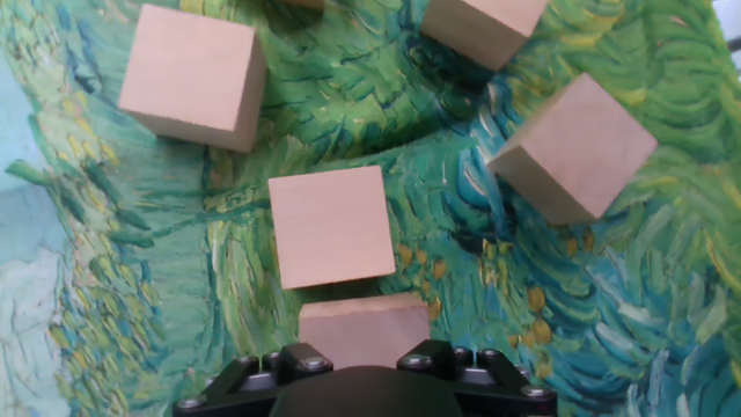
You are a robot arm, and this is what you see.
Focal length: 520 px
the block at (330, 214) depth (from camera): 10.8 inches.
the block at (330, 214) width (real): 2.3 inches.
